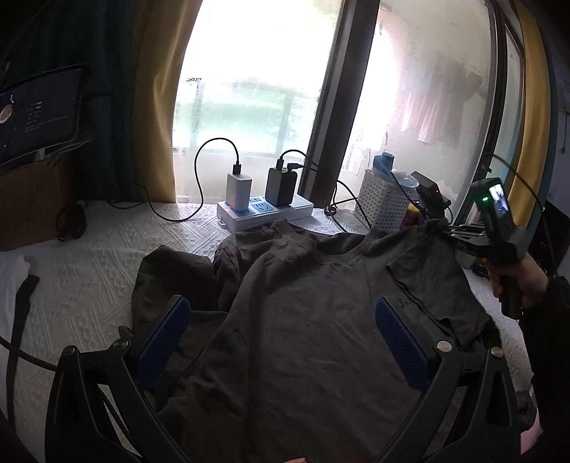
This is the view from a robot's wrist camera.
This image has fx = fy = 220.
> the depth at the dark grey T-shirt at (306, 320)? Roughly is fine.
About 22 cm.
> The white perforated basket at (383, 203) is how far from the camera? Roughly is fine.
About 40 cm.
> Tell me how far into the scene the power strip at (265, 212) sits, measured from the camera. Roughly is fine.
About 37 cm.
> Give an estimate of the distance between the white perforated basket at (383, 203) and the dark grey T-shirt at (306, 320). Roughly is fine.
About 30 cm.
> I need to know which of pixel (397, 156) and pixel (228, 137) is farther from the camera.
Pixel (397, 156).
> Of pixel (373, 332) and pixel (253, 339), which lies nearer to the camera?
Pixel (253, 339).
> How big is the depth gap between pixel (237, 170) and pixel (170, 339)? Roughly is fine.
About 26 cm.
